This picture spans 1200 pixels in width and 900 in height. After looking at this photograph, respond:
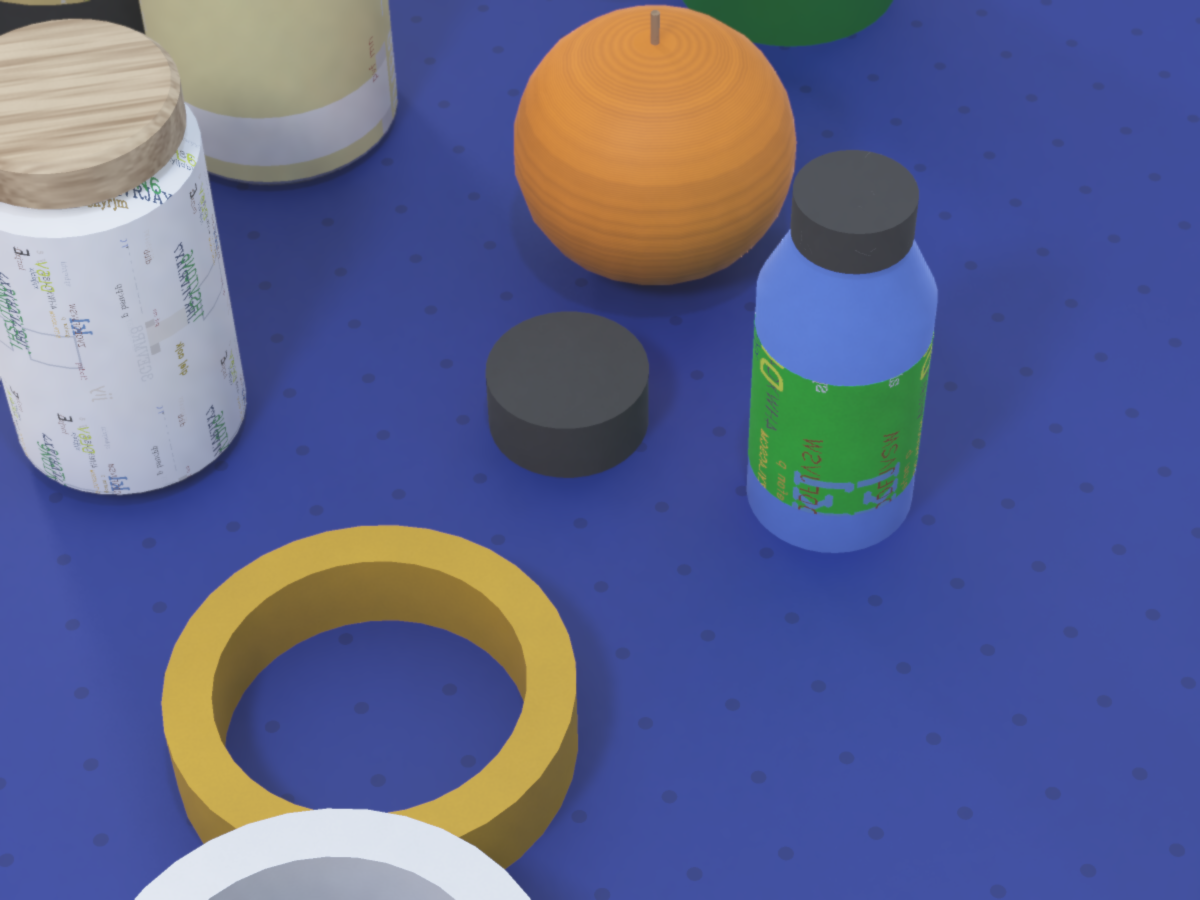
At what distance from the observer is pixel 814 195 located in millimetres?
567

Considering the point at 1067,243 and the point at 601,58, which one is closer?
the point at 601,58

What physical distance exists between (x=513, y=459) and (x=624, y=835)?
12.4 centimetres

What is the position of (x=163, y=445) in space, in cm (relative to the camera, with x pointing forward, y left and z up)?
(63.2, 11.6, 0.1)

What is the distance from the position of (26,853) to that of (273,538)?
0.362ft

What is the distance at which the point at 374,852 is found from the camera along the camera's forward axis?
1.691 feet

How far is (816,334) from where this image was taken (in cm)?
57.7

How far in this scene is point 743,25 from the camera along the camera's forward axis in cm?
77.5

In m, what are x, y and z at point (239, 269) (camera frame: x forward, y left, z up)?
(0.709, 0.107, 0.054)

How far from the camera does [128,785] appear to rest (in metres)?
0.586

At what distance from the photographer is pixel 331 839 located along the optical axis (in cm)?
51.8

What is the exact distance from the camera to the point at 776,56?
2.537 feet

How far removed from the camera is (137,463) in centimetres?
63.4

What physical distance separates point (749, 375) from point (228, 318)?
0.485 ft

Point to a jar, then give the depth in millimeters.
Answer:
(110, 264), 582 millimeters

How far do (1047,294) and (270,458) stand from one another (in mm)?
230

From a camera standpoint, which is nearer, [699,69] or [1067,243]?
[699,69]

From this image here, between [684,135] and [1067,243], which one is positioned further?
[1067,243]

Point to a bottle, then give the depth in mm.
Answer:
(841, 358), 578 mm
